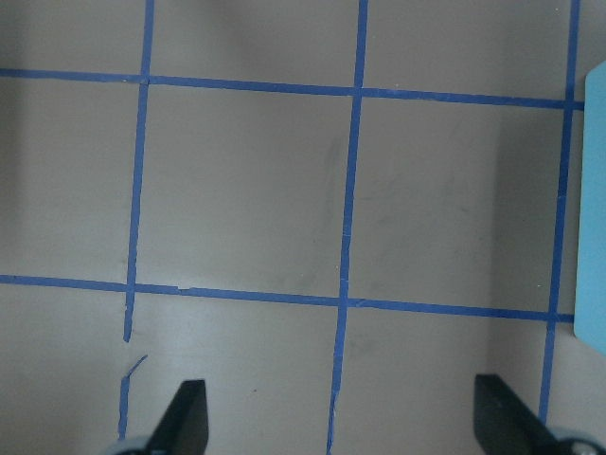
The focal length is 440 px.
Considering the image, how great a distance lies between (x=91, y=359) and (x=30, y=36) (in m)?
0.383

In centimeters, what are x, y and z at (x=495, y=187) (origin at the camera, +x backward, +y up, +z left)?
(-49.6, 4.2, -21.2)

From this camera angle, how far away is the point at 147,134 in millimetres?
504

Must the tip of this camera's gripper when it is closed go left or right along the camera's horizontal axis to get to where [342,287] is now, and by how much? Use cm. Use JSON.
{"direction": "right", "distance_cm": 2.8}

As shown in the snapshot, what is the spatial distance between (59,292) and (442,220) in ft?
1.487

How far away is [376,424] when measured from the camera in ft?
1.668

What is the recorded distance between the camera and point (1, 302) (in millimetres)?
514

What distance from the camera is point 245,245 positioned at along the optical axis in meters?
0.505

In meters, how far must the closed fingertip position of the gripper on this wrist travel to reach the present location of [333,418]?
0.388

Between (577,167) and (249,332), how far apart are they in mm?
418

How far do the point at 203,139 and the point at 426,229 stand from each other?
27.6cm

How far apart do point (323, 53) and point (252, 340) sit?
0.339 m

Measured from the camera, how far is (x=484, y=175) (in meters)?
0.496

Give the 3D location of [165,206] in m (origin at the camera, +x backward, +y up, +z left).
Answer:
(-0.506, 0.021, 0.166)

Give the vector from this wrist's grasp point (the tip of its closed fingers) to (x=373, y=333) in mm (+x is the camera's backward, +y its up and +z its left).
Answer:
(-345, -65, -64)

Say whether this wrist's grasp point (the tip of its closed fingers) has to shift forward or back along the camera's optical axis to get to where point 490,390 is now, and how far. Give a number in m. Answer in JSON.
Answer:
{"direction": "back", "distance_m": 0.026}

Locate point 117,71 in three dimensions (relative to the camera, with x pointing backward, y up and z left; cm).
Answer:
(-50.2, 17.6, 21.9)

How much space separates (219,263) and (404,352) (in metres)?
0.238

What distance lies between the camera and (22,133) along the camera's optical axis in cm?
50.7

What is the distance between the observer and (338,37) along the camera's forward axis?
0.495m

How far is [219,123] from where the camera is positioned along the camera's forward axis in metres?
0.501

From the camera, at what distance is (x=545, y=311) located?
0.499 meters
